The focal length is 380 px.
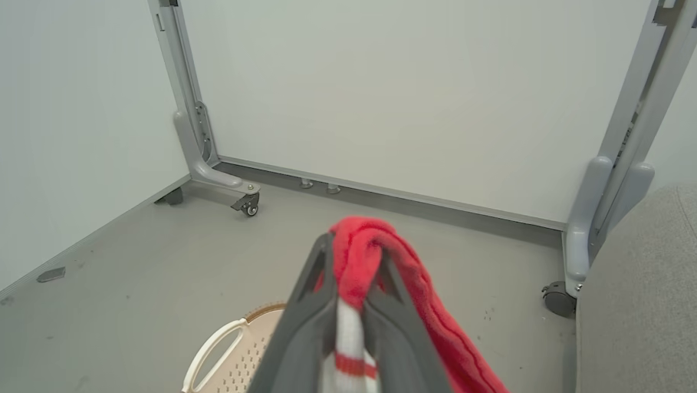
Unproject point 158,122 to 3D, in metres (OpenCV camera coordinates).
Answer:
(-0.459, -0.178, 0.897)

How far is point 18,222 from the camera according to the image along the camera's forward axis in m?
0.65

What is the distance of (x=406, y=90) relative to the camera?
0.81 metres

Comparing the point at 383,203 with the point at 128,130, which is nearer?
the point at 128,130

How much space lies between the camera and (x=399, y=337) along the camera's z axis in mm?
72

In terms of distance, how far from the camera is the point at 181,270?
2.681 feet

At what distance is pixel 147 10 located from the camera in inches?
31.97

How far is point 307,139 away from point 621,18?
26.02 inches

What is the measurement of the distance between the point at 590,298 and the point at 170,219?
3.083 ft

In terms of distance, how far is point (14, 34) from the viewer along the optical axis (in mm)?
601

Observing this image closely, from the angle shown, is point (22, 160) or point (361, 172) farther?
point (361, 172)

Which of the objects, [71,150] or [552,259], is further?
[552,259]

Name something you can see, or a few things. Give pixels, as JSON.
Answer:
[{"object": "red jersey", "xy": [459, 354]}]

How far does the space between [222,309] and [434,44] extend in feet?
2.16

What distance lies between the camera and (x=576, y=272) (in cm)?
69.1

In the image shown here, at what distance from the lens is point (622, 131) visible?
68.6cm

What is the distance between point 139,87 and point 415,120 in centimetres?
61.7

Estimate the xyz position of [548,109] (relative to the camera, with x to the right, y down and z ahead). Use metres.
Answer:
(0.371, -0.161, 0.717)
